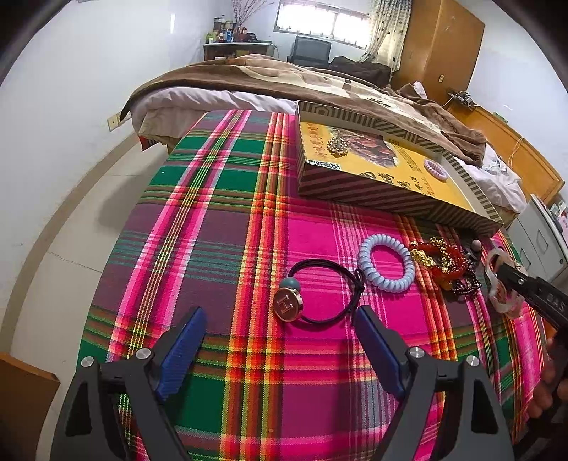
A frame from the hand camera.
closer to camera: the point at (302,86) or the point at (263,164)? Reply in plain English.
The nearer one is the point at (263,164).
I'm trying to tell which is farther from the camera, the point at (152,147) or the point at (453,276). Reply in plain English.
I'd go with the point at (152,147).
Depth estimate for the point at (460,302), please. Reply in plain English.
Somewhere near 5.9 in.
